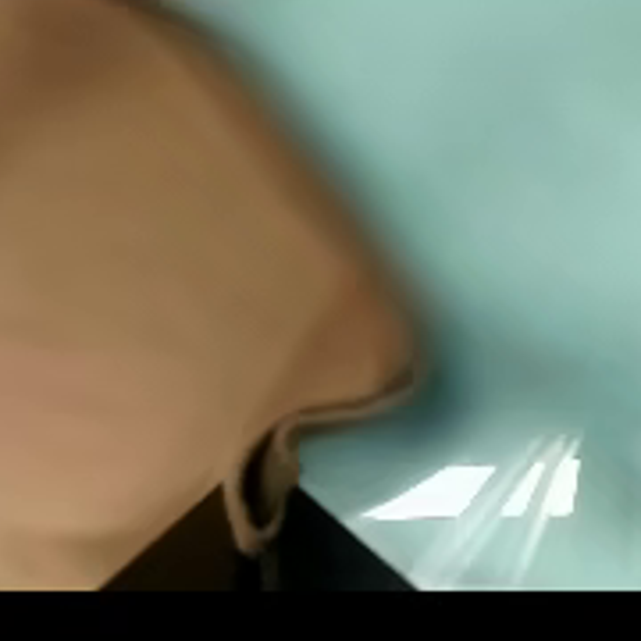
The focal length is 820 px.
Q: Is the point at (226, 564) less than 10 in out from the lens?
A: yes
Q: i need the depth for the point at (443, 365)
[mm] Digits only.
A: 156
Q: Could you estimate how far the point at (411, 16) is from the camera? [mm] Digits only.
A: 119
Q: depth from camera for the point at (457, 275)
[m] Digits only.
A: 0.143
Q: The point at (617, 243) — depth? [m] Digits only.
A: 0.121
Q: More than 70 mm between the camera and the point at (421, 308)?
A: yes
